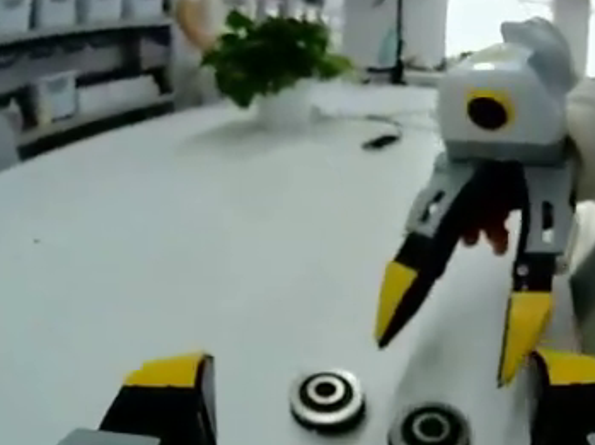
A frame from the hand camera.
Query: Estimate the camera's range to the surface at <256, 410>. (in inches)
Result: About 7.9 inches.
Query: Estimate the camera's range to the surface at <167, 374>. (in inches)
Result: About 3.8 inches.
Query: Estimate the camera's range to the surface at <372, 104>. (in inches)
Result: About 46.9 inches.
Query: Estimate the camera's range to the surface at <345, 427>. (in inches)
Result: About 7.0 inches.
Query: Estimate the camera's range to the surface at <391, 82>. (in inches)
Result: About 82.0 inches.
Query: Estimate the camera's range to the surface at <104, 79>. (in inches)
Result: About 92.3 inches.
